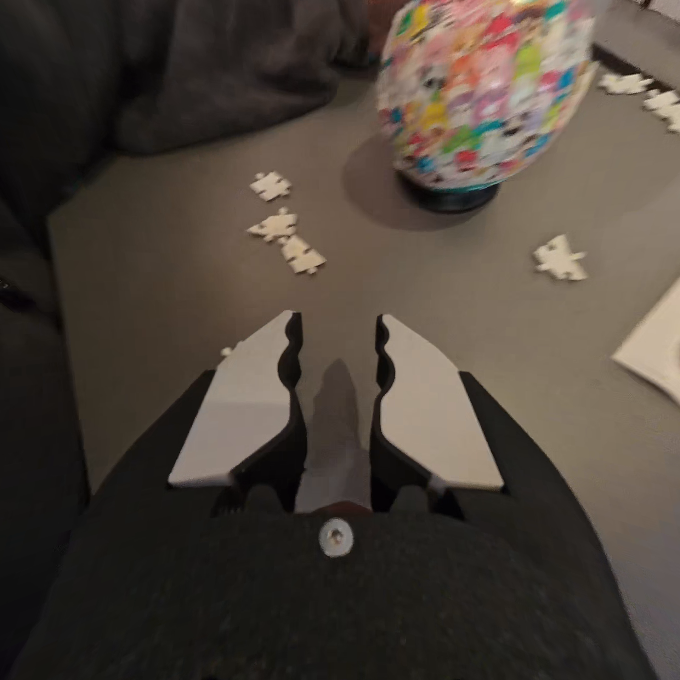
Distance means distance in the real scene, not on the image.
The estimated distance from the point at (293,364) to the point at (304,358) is 4 inches.
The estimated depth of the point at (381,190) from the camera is 10 inches.
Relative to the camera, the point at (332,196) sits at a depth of 11 inches.
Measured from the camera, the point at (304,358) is 8 inches away.
